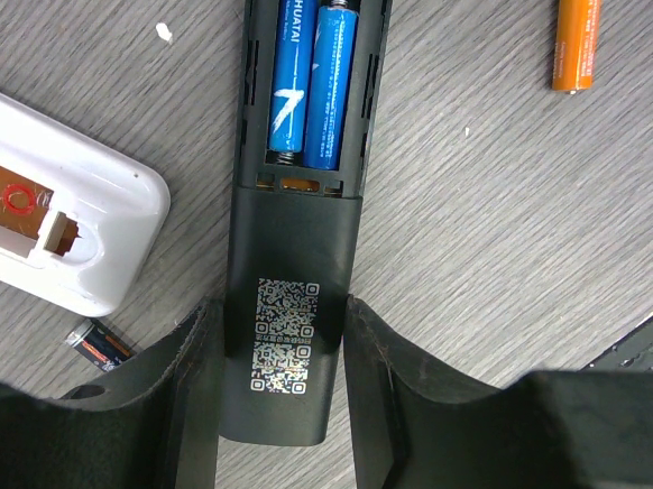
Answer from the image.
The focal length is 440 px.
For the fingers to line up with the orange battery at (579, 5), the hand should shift 3.3 inches right.
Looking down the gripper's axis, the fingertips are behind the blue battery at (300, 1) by 1.7 inches.
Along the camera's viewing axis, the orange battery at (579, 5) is 4.9 inches out.
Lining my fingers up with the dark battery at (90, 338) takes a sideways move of 2.5 inches left.
